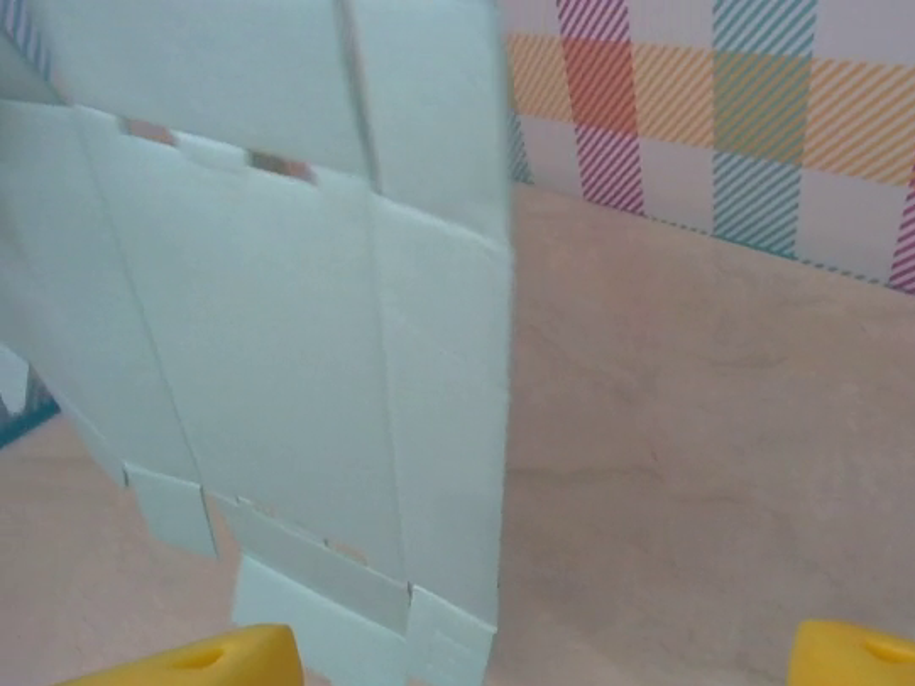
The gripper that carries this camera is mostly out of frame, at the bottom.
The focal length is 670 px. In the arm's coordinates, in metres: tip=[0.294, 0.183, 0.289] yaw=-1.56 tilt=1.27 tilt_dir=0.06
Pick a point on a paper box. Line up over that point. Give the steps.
Paper box: at (288, 304)
Where the gripper would land: below the picture
Error right in the picture ≈ -0.072 m
Error up in the picture ≈ 0.109 m
Picture right, in the arm's axes = (cos(yaw), sin(yaw)) = (cos(-1.56), sin(-1.56)) = (0.011, -1.000)
Picture up, in the arm's axes = (-sin(yaw), cos(yaw)) = (1.000, 0.011)
Move = error right × picture right + error up × picture up = -0.072 × (0.011, -1.000) + 0.109 × (1.000, 0.011) = (0.108, 0.073) m
Target = tip + move = (0.294, 0.183) + (0.108, 0.073) = (0.402, 0.256) m
Distance to move = √(0.108² + 0.073²) = 0.130 m
Already lined up (within 0.02 m)? 0.130 ≥ 0.02, so no
